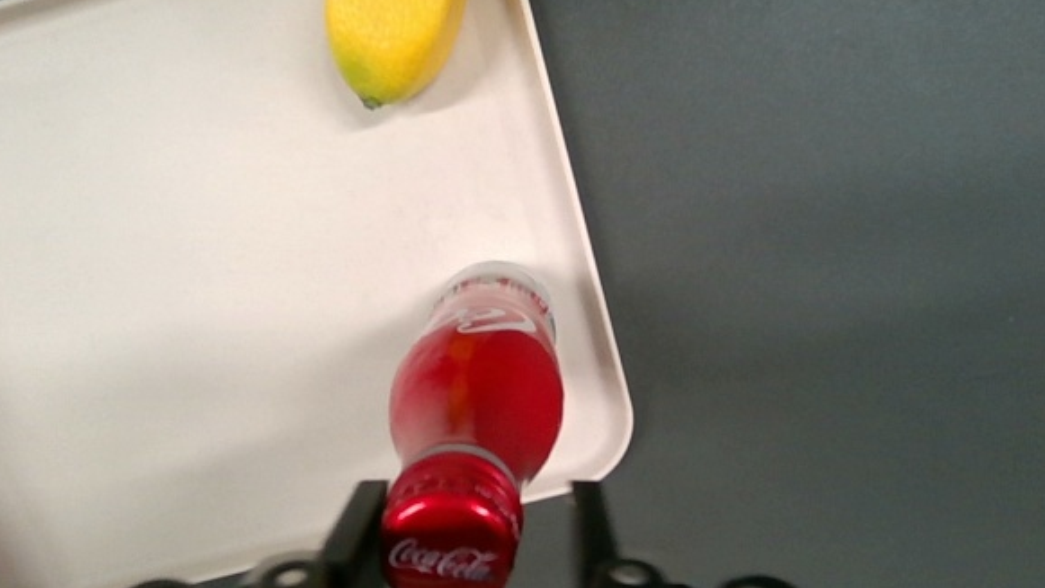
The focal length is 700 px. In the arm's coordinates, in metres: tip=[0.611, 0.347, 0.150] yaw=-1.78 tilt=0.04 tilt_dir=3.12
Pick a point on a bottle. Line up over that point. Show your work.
Bottle: at (475, 387)
Spot straight below the gripper: (470, 517)
Error right in the image: about 0.001 m
Error up in the image: about 0.022 m
Image right, in the arm's axes = (cos(yaw), sin(yaw)) = (cos(-1.78), sin(-1.78)) = (-0.208, -0.978)
Image up, in the arm's axes = (-sin(yaw), cos(yaw)) = (0.978, -0.208)
Move = error right * image right + error up * image up = 0.001 * (-0.208, -0.978) + 0.022 * (0.978, -0.208) = (0.021, -0.006) m
New position = tip + move = (0.611, 0.347) + (0.021, -0.006) = (0.632, 0.341) m
Distance to move = sqrt(0.021^2 + (-0.006)^2) = 0.022 m
Lined up before the move (within 0.02 m)? 0.022 >= 0.02, so no
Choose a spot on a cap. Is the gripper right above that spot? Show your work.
Cap: at (452, 549)
Spot straight below the gripper: (470, 517)
Error right in the image: about -0.002 m
Error up in the image: about 0.006 m (measured in the arm's xy plane; from this camera angle, the point appears below the landing spot)
Image right, in the arm's axes = (cos(yaw), sin(yaw)) = (cos(-1.78), sin(-1.78)) = (-0.208, -0.978)
Image up, in the arm's axes = (-sin(yaw), cos(yaw)) = (0.978, -0.208)
Move = error right * image right + error up * image up = -0.002 * (-0.208, -0.978) + 0.006 * (0.978, -0.208) = (0.006, 0.001) m
New position = tip + move = (0.611, 0.347) + (0.006, 0.001) = (0.617, 0.348) m
Distance to move = sqrt(0.006^2 + 0.001^2) = 0.006 m
Lined up (within 0.02 m)? 0.006 < 0.02, so yes
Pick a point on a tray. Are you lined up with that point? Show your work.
Tray: at (166, 207)
Spot straight below the gripper: (470, 517)
Error right in the image: about -0.135 m
Error up in the image: about 0.063 m
Image right, in the arm's axes = (cos(yaw), sin(yaw)) = (cos(-1.78), sin(-1.78)) = (-0.208, -0.978)
Image up, in the arm's axes = (-sin(yaw), cos(yaw)) = (0.978, -0.208)
Move = error right * image right + error up * image up = -0.135 * (-0.208, -0.978) + 0.063 * (0.978, -0.208) = (0.090, 0.119) m
New position = tip + move = (0.611, 0.347) + (0.090, 0.119) = (0.701, 0.466) m
Distance to move = sqrt(0.090^2 + 0.119^2) = 0.149 m
Lined up (within 0.02 m)? 0.149 >= 0.02, so no
